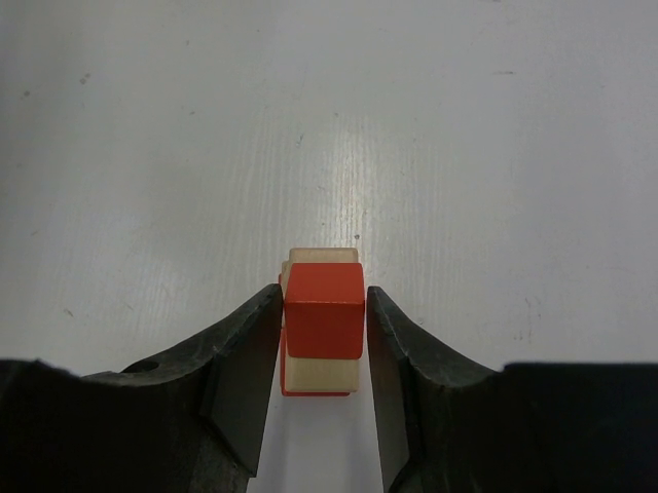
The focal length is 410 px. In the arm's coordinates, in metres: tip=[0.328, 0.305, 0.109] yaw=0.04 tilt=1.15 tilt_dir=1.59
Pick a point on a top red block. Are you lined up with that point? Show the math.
Top red block: at (324, 318)
Where the gripper would land if lowered vertically: (322, 295)
Gap right in the image ≈ 0.001 m
Gap up in the image ≈ -0.009 m
Image right, in the arm's axes = (cos(yaw), sin(yaw)) = (cos(0.04), sin(0.04)) = (0.999, 0.040)
Image up, in the arm's axes = (-sin(yaw), cos(yaw)) = (-0.040, 0.999)
Move = gap right · image right + gap up · image up = 0.001 · (0.999, 0.040) + (-0.009) · (-0.040, 0.999) = (0.001, -0.009) m
Goal = tip + move = (0.328, 0.305) + (0.001, -0.009) = (0.329, 0.296) m
Distance to move = √(0.001² + (-0.009)²) = 0.009 m
Lined up (within 0.02 m)? 0.009 < 0.02, so yes
